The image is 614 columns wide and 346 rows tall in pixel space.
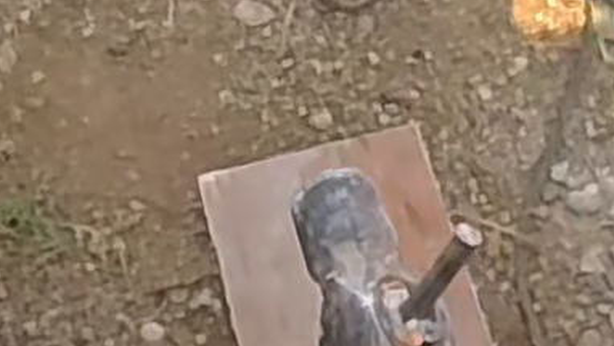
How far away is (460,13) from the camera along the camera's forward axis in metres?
0.849

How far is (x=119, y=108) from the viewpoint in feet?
2.710

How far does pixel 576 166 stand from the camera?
2.560ft

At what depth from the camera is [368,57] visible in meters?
0.834

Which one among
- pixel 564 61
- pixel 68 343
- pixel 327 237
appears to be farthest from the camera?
pixel 564 61

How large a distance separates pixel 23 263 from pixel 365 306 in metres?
0.450

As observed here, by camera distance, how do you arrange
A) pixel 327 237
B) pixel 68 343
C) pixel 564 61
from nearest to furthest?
pixel 327 237, pixel 68 343, pixel 564 61

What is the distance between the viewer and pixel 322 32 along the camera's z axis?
0.837 m

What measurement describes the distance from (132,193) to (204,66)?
0.362 feet

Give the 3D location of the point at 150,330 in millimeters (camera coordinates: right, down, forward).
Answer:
(-101, 101, 746)

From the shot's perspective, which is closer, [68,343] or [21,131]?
[68,343]

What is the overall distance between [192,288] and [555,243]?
0.796ft

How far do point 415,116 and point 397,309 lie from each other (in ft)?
1.451

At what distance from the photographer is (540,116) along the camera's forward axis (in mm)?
799

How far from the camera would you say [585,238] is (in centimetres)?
75.7

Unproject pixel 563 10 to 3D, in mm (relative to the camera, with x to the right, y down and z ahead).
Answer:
(192, -121, 835)

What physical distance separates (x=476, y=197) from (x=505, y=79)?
0.100m

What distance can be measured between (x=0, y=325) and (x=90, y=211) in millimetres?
95

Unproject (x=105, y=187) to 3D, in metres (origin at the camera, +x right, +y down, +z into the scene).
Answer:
(-0.140, 0.010, 0.796)

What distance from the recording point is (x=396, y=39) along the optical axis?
841 mm

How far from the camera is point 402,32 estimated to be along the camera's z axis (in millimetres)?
844

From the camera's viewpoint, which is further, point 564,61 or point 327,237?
point 564,61

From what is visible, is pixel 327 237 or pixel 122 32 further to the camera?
pixel 122 32
